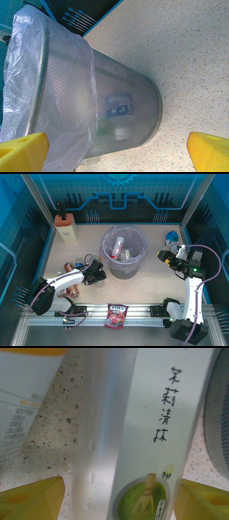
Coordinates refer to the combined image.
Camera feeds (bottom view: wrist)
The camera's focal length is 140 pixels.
Compute the x-y correction (gripper frame, no approach) needed to point the gripper at the green-label bottle at pixel column 154, row 419. Right: 1.4 cm; up: 5.3 cm
